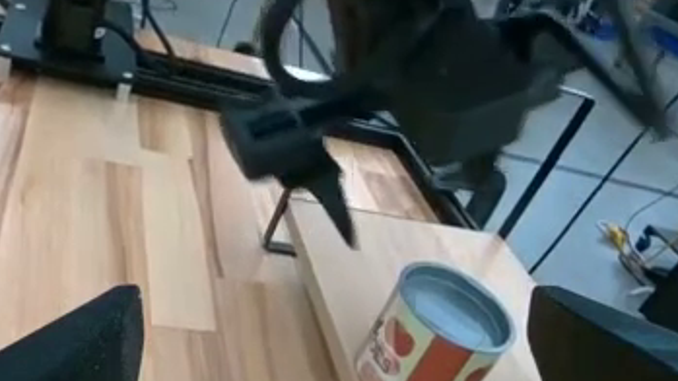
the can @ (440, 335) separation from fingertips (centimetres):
20.4
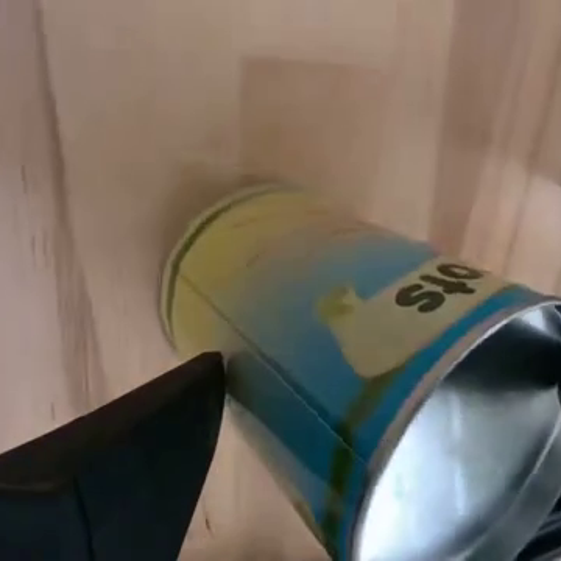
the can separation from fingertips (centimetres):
2.9
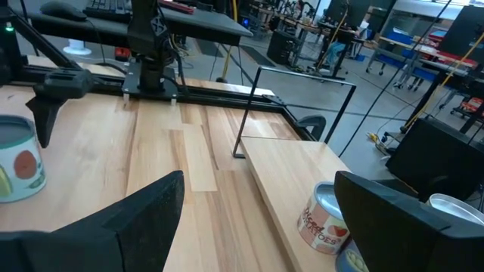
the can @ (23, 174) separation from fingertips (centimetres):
32.9
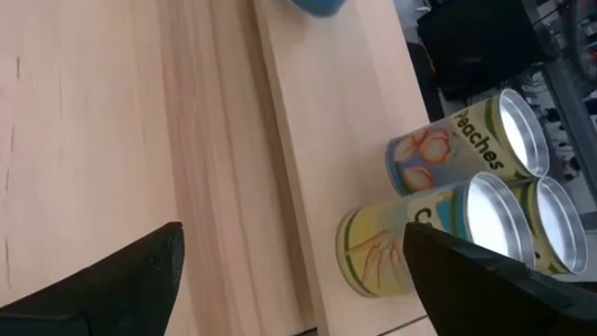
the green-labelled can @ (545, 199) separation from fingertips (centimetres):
22.6
